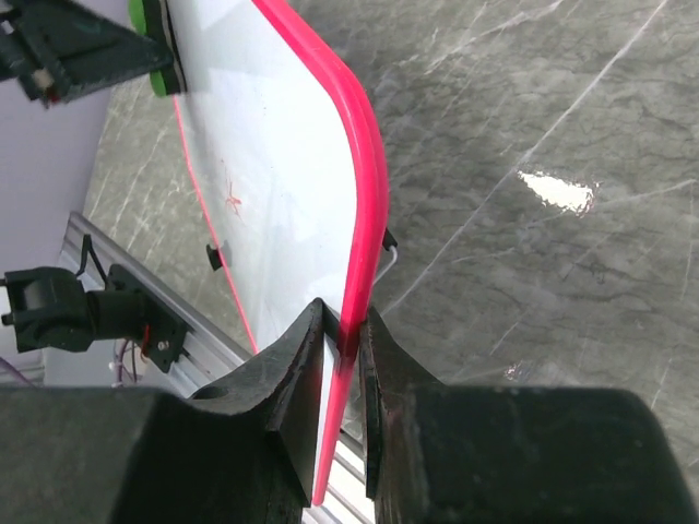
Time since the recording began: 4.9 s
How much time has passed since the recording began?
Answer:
4.9 seconds
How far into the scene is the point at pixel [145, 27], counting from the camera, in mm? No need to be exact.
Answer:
316
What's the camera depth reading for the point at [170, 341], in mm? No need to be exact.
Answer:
515
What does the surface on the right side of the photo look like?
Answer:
It is a shiny grey surface with a marble-like pattern of pale veins.
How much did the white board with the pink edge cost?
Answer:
Can't tell from the photo.
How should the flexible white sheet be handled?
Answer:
Hold it gently by its edge and avoid bending it sharply.
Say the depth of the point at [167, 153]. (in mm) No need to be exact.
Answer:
564
